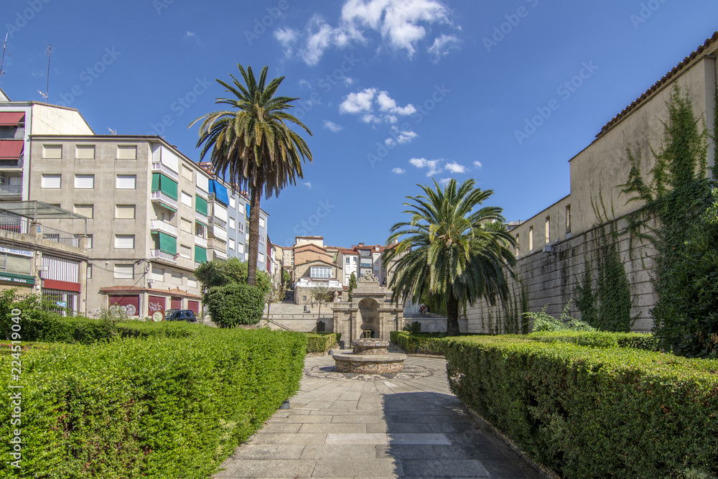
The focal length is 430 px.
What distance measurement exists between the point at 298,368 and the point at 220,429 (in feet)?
17.5

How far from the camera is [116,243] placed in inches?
1357

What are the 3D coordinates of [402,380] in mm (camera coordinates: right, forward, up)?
(1420, 14000, -4601)

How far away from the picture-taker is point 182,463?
4.02 m

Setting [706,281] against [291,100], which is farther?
[291,100]

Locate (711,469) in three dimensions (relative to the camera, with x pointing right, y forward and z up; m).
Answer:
(2.16, 2.63, -1.41)

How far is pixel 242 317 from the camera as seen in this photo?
2108 cm

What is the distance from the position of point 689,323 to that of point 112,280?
122 feet

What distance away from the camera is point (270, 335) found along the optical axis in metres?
8.56

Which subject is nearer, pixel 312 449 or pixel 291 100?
pixel 312 449

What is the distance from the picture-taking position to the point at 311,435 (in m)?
6.82

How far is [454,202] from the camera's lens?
21.8 metres

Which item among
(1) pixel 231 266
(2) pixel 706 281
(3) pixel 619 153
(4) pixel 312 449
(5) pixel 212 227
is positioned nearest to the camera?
(2) pixel 706 281

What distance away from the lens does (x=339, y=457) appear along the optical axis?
5.70 m

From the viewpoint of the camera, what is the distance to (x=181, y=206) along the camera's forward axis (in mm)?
38969

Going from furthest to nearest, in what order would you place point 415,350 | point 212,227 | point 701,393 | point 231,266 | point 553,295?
point 212,227 > point 231,266 > point 415,350 > point 553,295 > point 701,393

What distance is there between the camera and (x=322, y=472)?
516 centimetres

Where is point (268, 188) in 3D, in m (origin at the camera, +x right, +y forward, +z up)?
(-4.64, 21.88, 2.60)

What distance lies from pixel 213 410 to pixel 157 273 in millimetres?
34182

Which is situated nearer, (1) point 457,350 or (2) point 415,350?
(1) point 457,350

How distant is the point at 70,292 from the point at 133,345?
2716 cm

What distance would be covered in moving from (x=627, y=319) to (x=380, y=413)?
9740 mm

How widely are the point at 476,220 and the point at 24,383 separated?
20.7m
